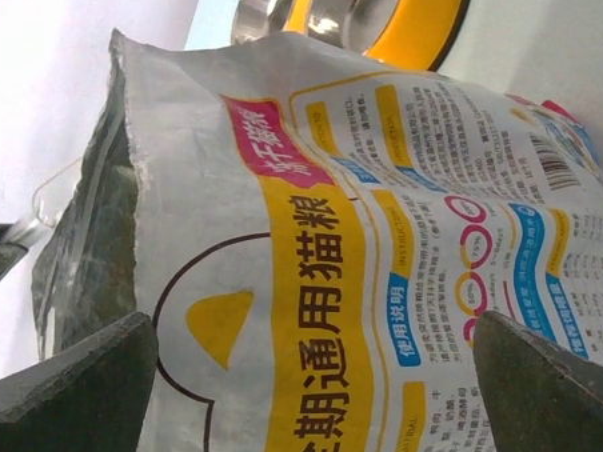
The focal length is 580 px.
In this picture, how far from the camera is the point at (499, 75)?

Approximately 455 millimeters.

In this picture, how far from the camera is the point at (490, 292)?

Approximately 224 millimeters.

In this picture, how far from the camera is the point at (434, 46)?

Approximately 505 millimeters.

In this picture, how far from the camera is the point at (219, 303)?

Approximately 165 millimeters.

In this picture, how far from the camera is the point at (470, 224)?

Approximately 221 millimeters.

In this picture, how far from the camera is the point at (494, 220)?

Approximately 227 millimeters.

